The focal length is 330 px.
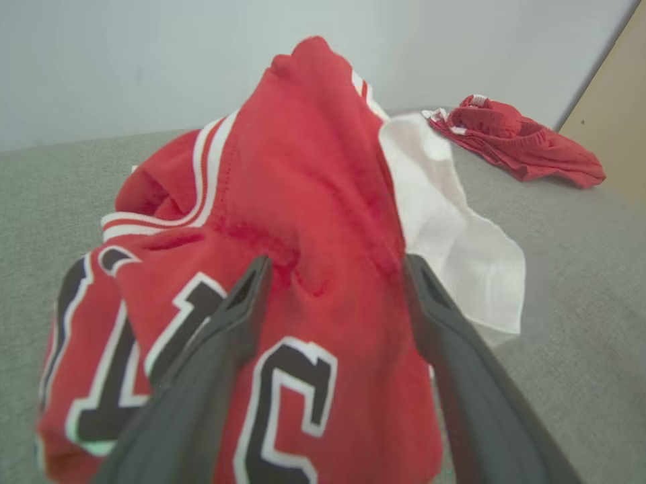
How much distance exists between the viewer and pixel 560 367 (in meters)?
0.180

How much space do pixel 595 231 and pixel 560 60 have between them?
2.699 ft

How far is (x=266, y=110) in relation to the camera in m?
0.142

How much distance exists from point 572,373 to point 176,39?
1.649 feet

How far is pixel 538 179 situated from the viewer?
14.34 inches

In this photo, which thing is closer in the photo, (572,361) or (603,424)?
(603,424)

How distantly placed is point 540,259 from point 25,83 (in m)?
0.529

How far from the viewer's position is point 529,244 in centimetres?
26.1

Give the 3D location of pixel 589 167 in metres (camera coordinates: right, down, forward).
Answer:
(0.313, -0.089, 0.368)

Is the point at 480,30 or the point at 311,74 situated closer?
the point at 311,74

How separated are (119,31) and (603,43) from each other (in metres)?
1.223

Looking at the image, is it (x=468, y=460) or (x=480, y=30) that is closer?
(x=468, y=460)

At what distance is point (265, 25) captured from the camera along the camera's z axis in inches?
17.25

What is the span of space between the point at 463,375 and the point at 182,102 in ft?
1.581

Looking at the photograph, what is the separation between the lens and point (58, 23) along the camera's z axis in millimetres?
330

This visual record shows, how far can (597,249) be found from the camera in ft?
0.935

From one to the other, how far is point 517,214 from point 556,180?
0.136m

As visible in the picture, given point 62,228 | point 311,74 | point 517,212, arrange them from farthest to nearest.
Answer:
point 517,212 > point 62,228 > point 311,74

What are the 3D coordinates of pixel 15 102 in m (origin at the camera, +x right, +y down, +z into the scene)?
(-0.331, -0.151, 0.348)

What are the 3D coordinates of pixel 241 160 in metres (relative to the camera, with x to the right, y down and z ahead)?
(-0.032, -0.032, 0.130)

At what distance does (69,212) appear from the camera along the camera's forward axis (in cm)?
18.4

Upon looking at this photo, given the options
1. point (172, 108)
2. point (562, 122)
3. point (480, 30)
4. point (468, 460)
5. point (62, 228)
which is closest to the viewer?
point (468, 460)

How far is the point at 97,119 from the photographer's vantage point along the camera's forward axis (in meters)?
0.401
